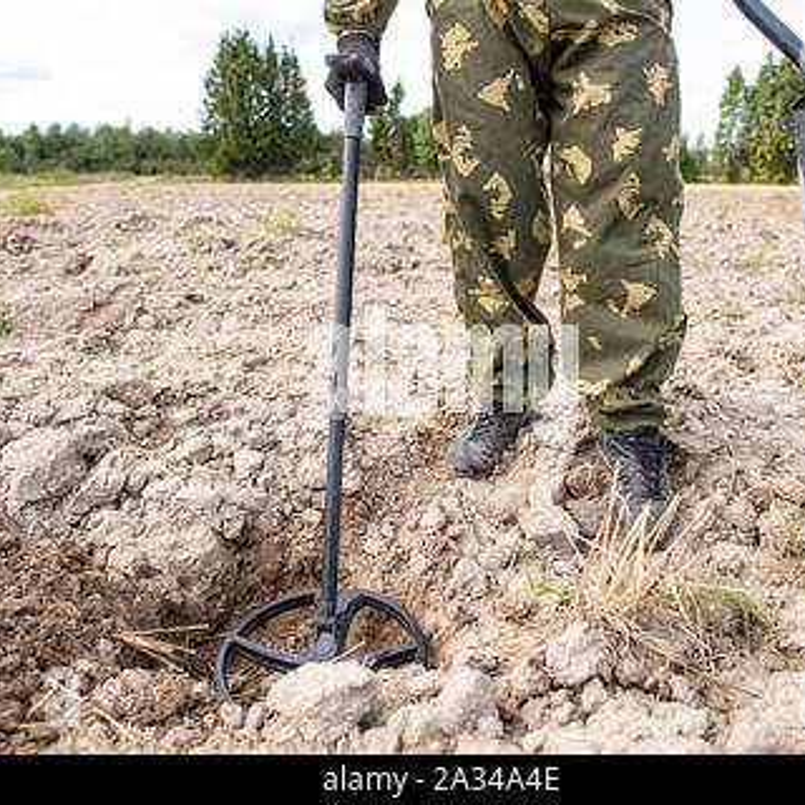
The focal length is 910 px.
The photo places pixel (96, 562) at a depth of 1.2 metres.
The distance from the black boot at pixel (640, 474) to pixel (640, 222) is 0.4 metres.
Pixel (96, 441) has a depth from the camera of 1.4 metres.
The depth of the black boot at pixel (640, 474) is 1.3 metres.
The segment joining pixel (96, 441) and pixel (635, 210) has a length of 0.9 metres.
